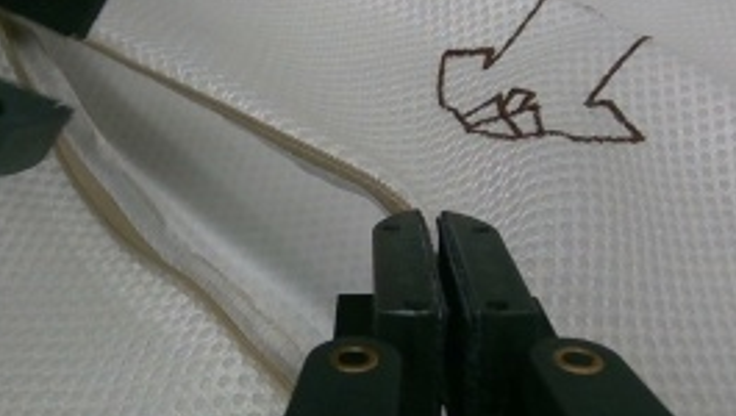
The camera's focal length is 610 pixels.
Tell me the distance from the camera to the spot at <256, 309>.
12.5 cm
Tell me the distance from the camera to the spot at <112, 67>.
17.5 cm
Tell me the distance from the camera to the spot at <395, 170>.
16.1 cm
Tell me the distance from the camera to the spot at <412, 397>.
7.6 cm
Tell me the distance from the camera to the spot at <540, 195>.
15.0 cm
Tell me the distance from the camera to the spot at <148, 95>.
17.1 cm
Tell me the distance from the camera to the spot at <629, 270>.
13.1 cm
